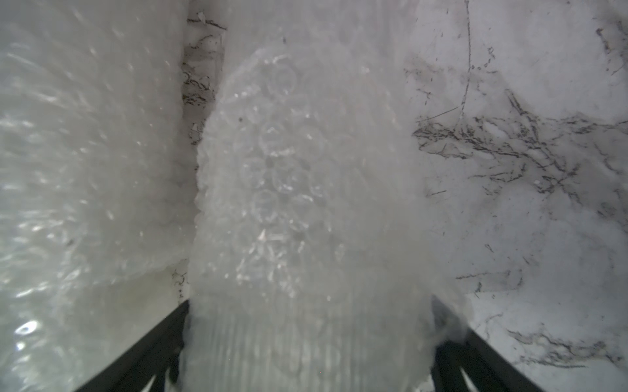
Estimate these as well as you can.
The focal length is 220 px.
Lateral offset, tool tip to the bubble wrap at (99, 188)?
Left 70 mm

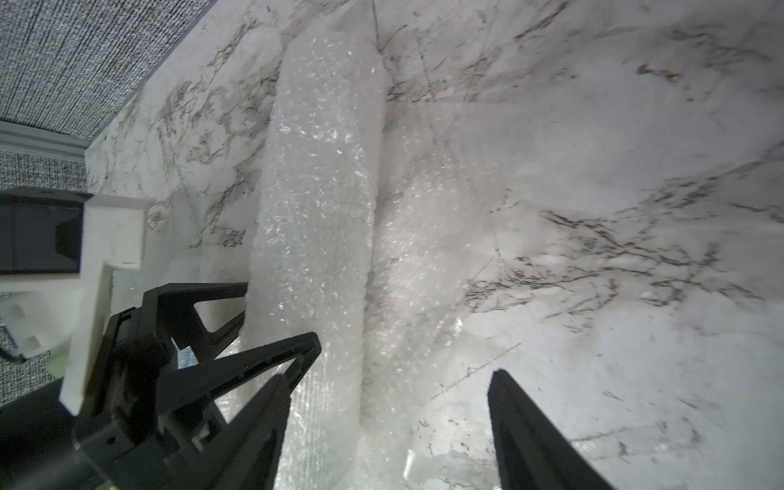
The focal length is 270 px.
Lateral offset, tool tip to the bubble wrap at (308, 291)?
Left 50 mm

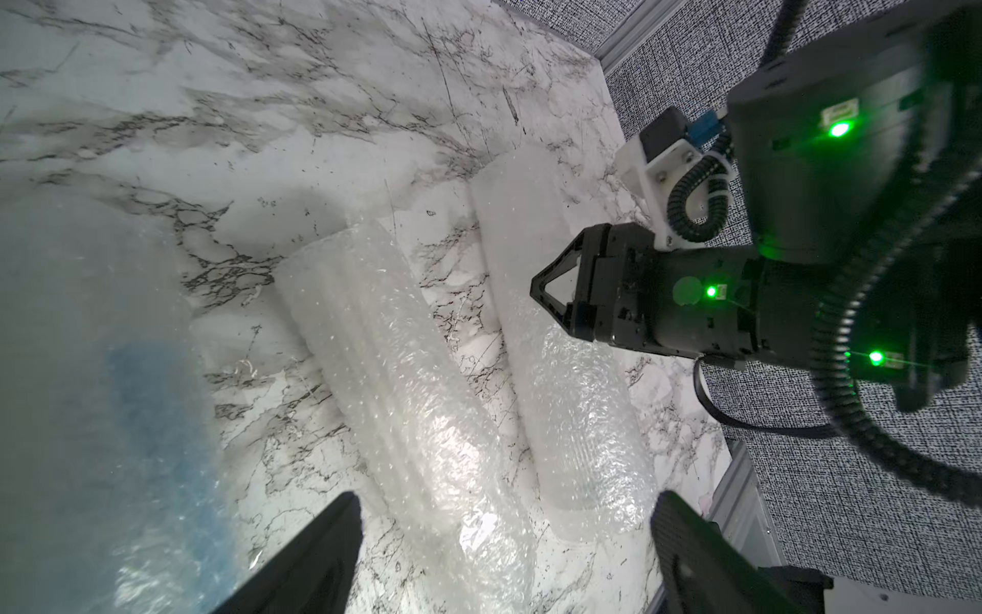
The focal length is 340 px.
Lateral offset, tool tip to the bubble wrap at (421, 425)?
Left 44 mm

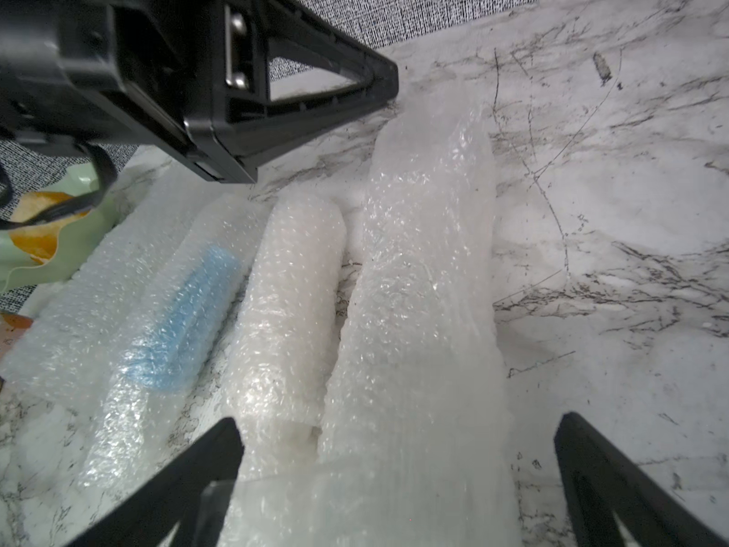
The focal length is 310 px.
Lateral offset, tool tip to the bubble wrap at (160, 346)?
Left 190 mm

